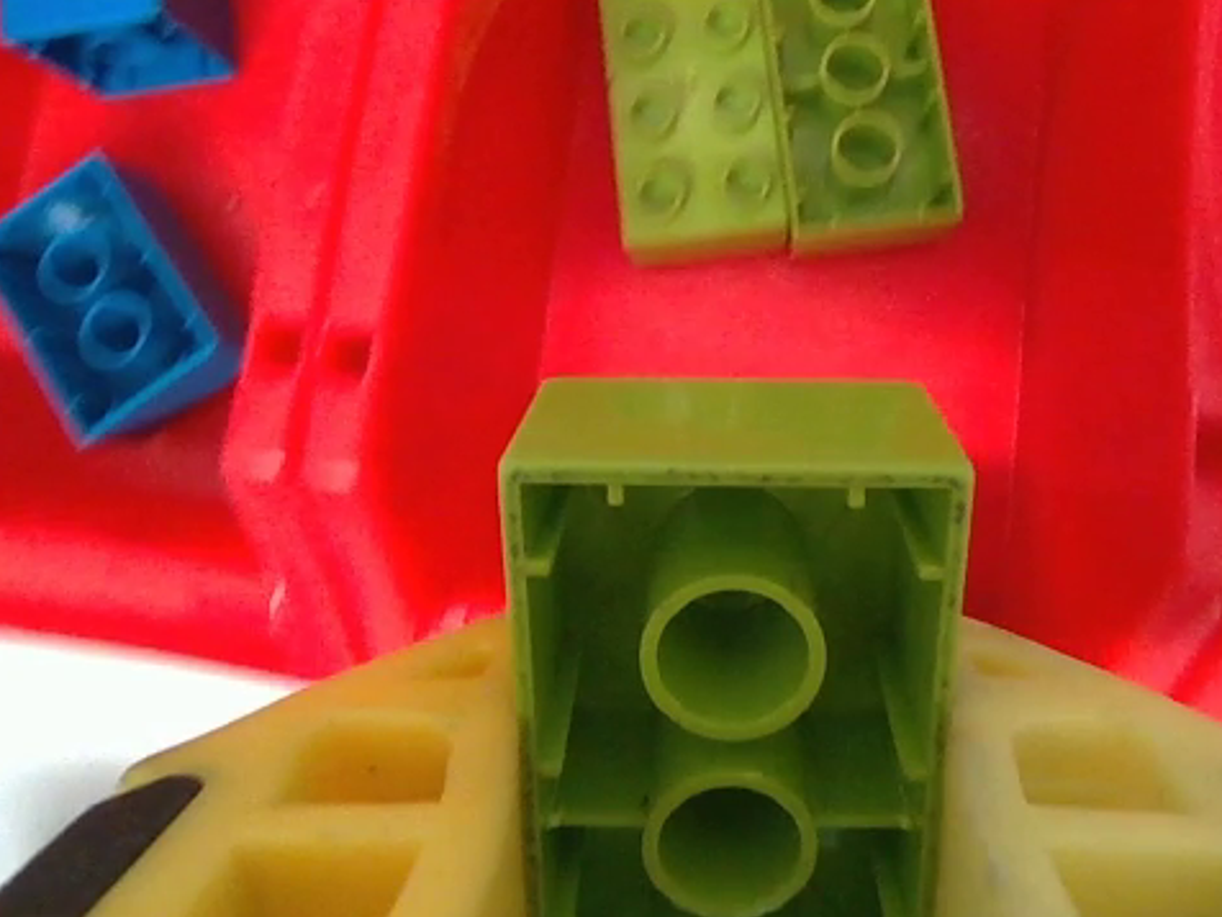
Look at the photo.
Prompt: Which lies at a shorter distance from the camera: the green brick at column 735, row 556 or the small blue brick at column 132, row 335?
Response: The green brick

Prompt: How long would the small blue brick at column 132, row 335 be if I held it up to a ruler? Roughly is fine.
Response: About 5cm

